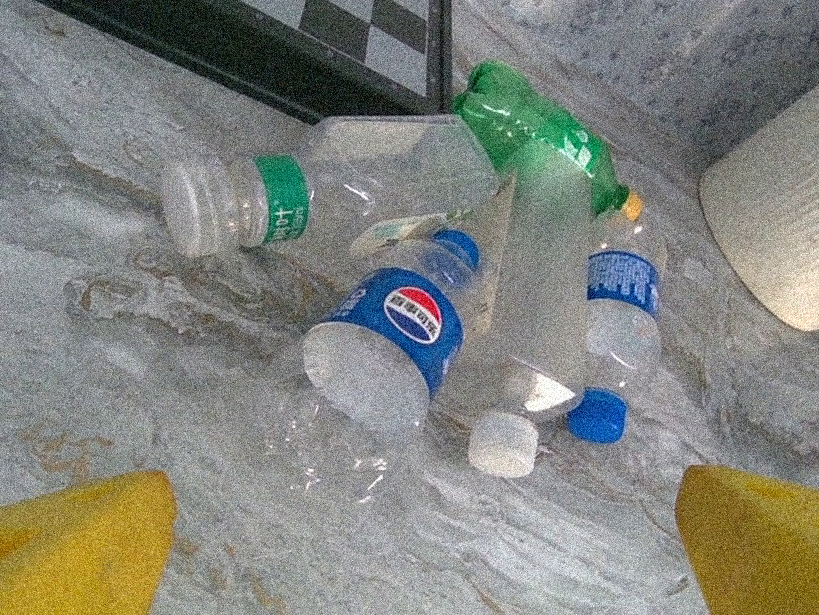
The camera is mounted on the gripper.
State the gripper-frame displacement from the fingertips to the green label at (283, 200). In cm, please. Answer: Left by 5.8 cm, up by 2.2 cm and forward by 13.8 cm
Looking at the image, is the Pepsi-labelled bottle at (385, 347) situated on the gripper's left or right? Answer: Left
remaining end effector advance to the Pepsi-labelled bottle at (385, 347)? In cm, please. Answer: 9.1 cm
